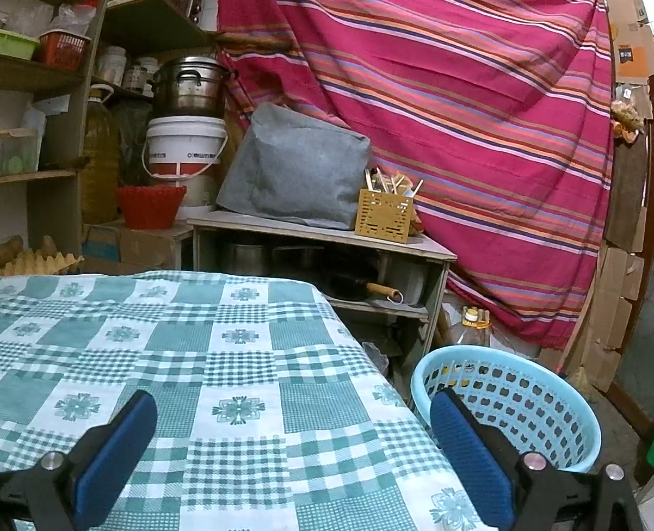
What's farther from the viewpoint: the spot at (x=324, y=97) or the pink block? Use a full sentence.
This image doesn't seem to have a pink block in it.
Is it the case that the spot at (x=507, y=427) lies farther from the camera than the spot at (x=69, y=250)? Reply YES or NO.
NO.
